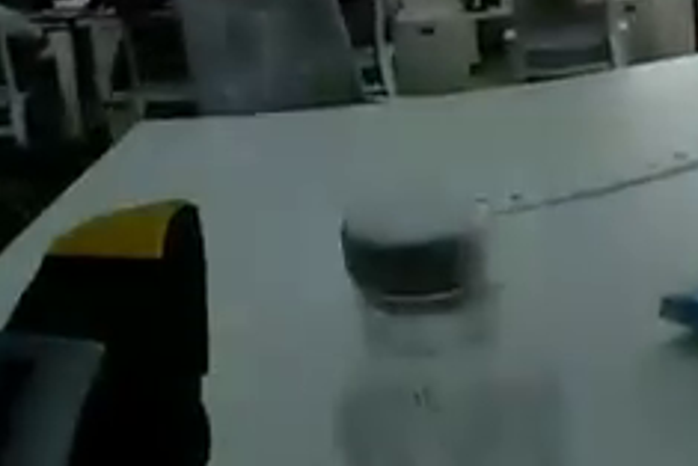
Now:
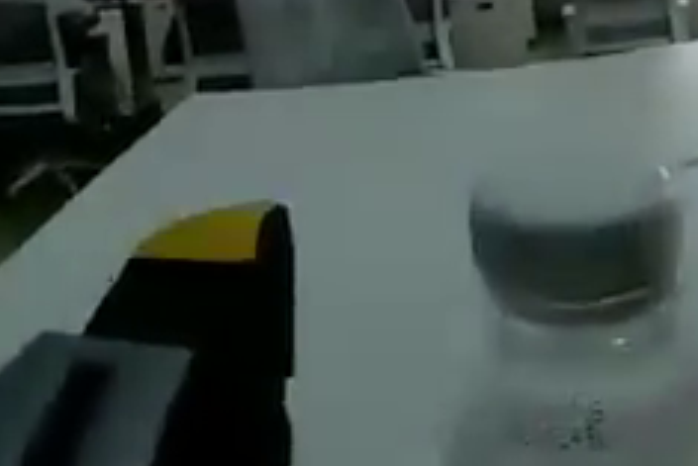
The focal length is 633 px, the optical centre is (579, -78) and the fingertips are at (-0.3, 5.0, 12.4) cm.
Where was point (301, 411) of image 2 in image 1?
[218, 408]
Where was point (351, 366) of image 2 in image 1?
[280, 372]
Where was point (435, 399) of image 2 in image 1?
[332, 389]
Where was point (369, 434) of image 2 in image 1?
[292, 431]
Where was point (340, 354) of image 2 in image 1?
[262, 362]
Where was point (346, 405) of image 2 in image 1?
[272, 405]
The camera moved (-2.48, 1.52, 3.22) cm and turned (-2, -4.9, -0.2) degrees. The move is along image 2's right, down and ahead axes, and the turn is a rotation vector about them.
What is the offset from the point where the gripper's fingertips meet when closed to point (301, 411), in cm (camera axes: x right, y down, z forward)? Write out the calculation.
Match in image 1: (218, 408)
Lens distortion: too large to triangulate
Depth by eye ~ 21.1 cm
Right of the camera ~ -13.2 cm
Down from the camera ~ 23.3 cm
Offset = (right, down, depth) - fingertips = (-13.2, 23.3, 21.1) - (-0.3, 5.0, 12.4) = (-12.9, 18.3, 8.7) cm
Between the fingers? no
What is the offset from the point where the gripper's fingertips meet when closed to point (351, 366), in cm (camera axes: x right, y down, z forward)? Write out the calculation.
Match in image 1: (280, 372)
Lens distortion: too large to triangulate
Depth by eye ~ 25.6 cm
Right of the camera ~ -12.0 cm
Down from the camera ~ 23.4 cm
Offset = (right, down, depth) - fingertips = (-12.0, 23.4, 25.6) - (-0.3, 5.0, 12.4) = (-11.7, 18.4, 13.2) cm
Between the fingers? no
